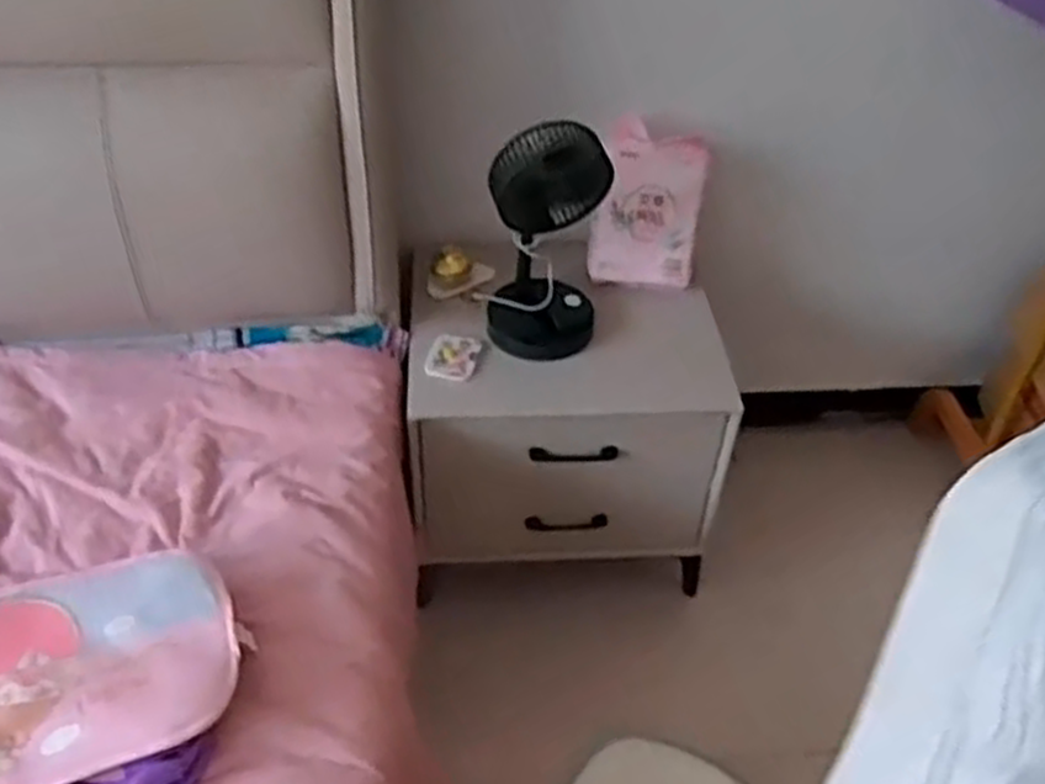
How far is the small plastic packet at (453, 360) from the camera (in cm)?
137.0
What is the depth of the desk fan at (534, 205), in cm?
132.7
